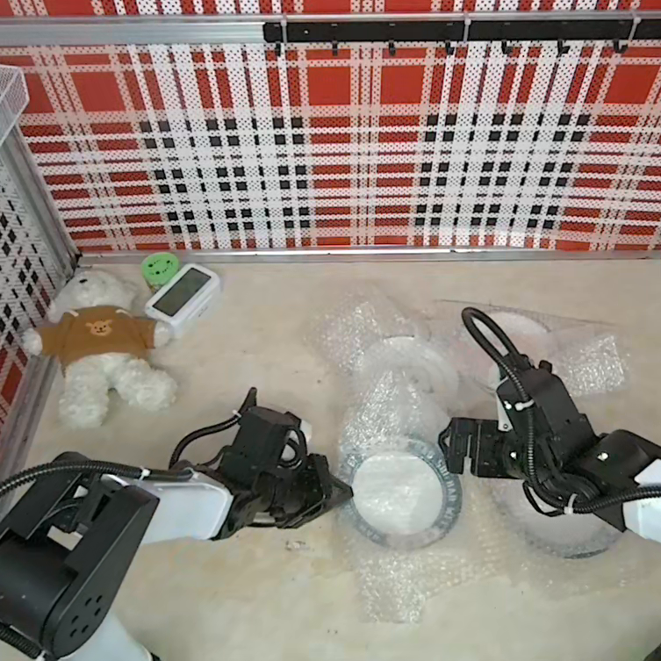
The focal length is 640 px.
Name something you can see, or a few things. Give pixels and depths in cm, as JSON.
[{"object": "white embossed plate", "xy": [400, 384], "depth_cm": 93.2}, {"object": "beige teddy bear", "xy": [95, 329], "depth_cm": 101.5}, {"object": "white green small device", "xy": [186, 294], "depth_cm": 111.3}]
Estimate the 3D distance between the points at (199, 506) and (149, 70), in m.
0.676
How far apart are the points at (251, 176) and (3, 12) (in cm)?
43.6
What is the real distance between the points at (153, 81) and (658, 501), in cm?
89.4
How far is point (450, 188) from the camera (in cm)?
119.2
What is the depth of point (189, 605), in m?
0.832
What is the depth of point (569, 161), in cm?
113.6
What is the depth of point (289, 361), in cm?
108.0
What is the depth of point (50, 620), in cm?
44.9
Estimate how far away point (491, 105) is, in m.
1.051
